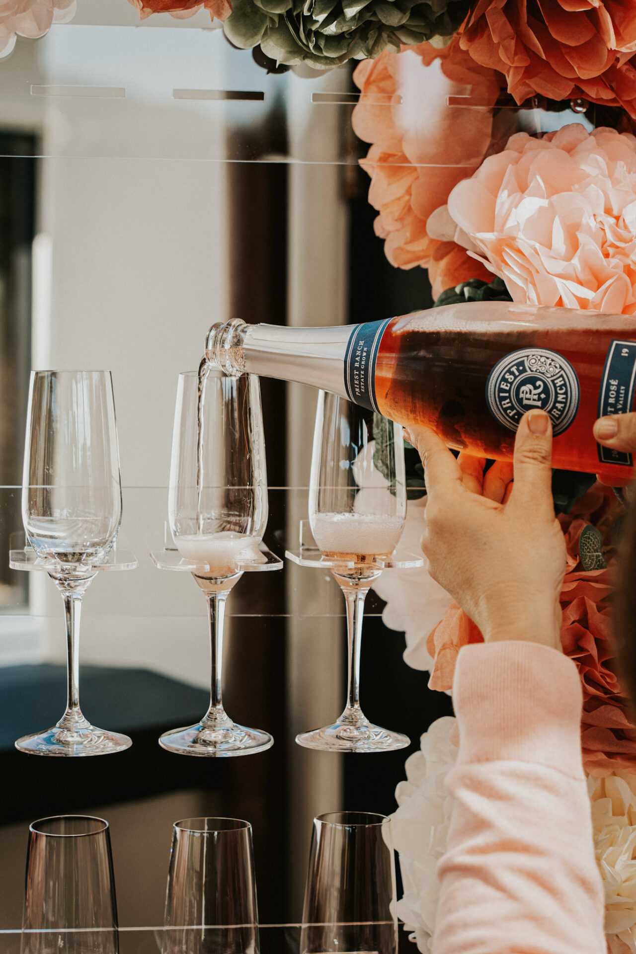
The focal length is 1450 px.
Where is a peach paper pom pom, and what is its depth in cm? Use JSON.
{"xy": [423, 148], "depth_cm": 92.4}
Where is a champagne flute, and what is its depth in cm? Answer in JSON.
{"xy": [72, 520], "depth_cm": 80.4}
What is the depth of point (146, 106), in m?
0.911
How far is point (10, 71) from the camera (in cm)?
90.9
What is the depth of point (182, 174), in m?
0.968
